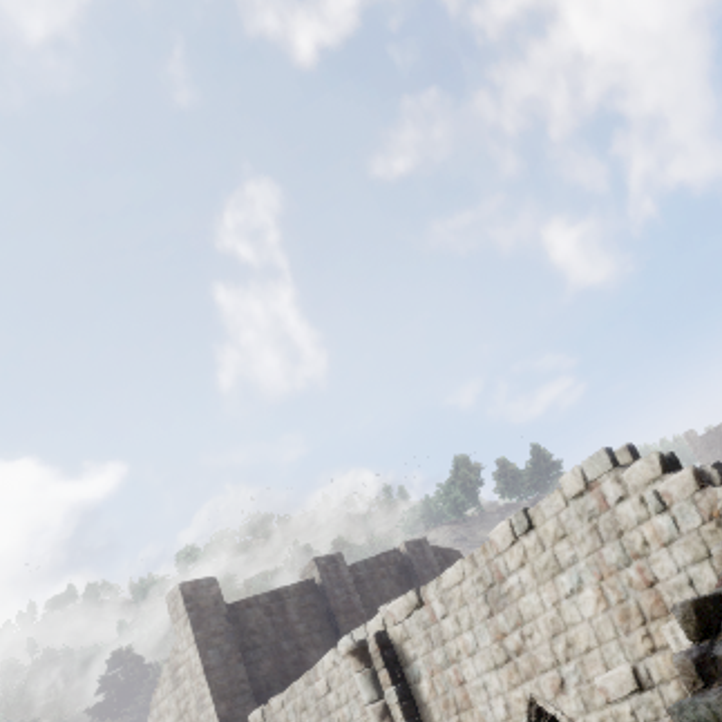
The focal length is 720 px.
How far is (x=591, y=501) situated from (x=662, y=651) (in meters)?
2.39

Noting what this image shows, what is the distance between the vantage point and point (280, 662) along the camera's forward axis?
24567 millimetres

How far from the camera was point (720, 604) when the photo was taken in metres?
6.85

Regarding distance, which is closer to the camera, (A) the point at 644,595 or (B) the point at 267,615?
(A) the point at 644,595

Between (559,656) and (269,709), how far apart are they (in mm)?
10928

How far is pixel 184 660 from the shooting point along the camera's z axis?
24.1 metres

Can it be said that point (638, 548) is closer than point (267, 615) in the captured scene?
Yes

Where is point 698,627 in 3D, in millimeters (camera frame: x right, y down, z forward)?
(3410, 2745, 6614)

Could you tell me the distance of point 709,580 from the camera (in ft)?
29.5

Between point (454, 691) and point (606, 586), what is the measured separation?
15.0 ft

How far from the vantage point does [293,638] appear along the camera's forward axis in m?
25.3

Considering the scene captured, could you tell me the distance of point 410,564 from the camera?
29.2 m

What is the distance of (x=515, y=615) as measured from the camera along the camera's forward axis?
11931 millimetres

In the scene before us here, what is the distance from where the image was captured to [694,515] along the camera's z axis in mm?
9189

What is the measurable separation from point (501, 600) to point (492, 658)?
3.80 feet

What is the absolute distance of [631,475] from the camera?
394 inches

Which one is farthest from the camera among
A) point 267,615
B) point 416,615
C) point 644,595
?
point 267,615

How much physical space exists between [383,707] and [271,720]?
614 centimetres

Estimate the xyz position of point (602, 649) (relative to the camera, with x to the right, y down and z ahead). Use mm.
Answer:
(3757, 4564, 10385)

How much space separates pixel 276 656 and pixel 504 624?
1461cm

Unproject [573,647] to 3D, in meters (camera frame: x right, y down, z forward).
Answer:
(3.44, 4.70, 10.86)

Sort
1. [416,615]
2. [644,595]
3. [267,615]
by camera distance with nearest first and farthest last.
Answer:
1. [644,595]
2. [416,615]
3. [267,615]
